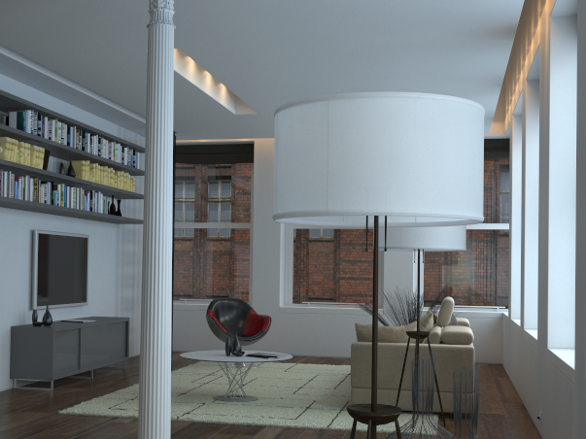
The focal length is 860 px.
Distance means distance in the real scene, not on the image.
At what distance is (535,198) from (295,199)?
19.3 ft

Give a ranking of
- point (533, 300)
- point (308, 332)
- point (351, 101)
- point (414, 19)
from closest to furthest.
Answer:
1. point (351, 101)
2. point (414, 19)
3. point (533, 300)
4. point (308, 332)

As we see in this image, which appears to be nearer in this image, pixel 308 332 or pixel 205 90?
pixel 205 90

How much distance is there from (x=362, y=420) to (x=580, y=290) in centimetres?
214

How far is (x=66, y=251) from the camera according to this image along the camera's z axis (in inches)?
364

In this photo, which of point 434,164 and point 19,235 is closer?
point 434,164

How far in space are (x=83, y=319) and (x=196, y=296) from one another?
10.2 feet

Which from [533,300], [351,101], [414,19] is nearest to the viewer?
[351,101]

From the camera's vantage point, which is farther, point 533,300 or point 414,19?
point 533,300

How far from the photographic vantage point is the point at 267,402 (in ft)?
24.7

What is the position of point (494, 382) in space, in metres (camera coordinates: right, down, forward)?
(2.19, 1.78, 9.49)

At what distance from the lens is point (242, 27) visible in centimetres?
648

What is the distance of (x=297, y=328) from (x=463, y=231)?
5.71 m

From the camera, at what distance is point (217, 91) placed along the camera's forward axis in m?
9.31

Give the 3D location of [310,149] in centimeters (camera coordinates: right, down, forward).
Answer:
(5, -22, 268)

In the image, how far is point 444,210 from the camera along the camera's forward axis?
263 centimetres

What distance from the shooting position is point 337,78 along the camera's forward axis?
8.17 meters

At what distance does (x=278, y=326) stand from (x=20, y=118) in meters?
5.36

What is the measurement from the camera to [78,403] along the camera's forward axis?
7345 millimetres

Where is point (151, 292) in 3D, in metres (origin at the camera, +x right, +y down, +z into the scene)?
(-0.81, 0.42, 4.88)

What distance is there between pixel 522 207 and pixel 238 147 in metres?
5.09

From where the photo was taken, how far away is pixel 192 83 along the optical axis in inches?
332

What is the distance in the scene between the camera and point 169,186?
195 inches
